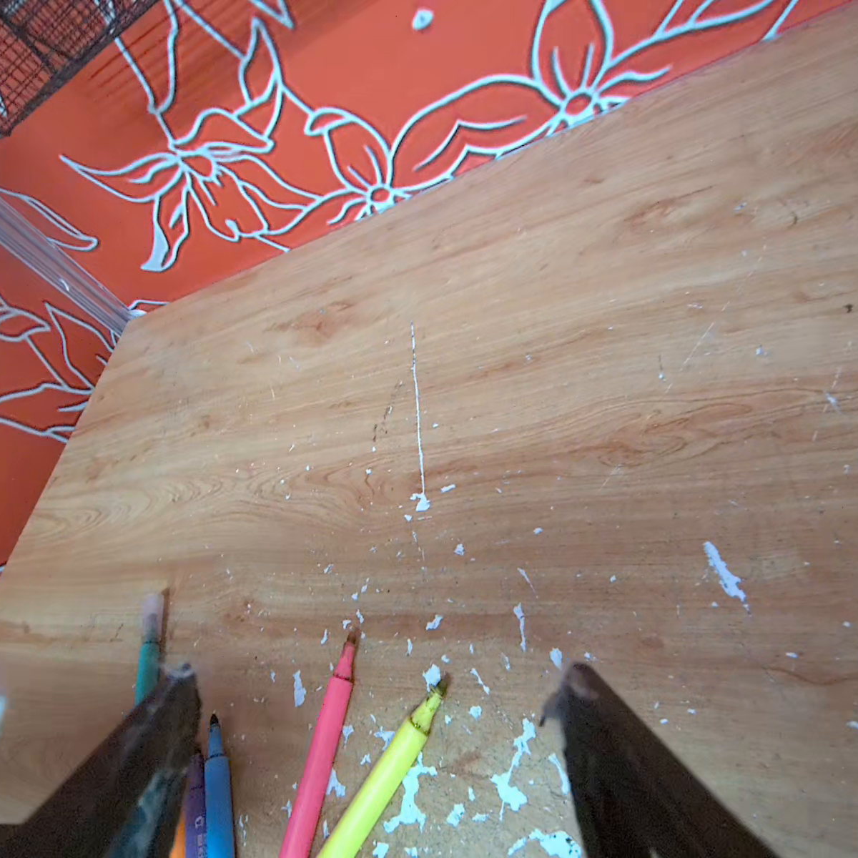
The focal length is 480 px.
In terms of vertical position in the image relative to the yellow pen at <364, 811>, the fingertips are further up.
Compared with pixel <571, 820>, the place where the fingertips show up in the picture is higher.
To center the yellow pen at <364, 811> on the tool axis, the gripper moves 0.6 centimetres to the left and 19.7 centimetres down.
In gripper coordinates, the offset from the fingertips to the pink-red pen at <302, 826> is 4.0 centimetres to the left, 21.6 centimetres down and 7.7 centimetres forward.
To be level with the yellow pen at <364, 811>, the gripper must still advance 7.5 centimetres.
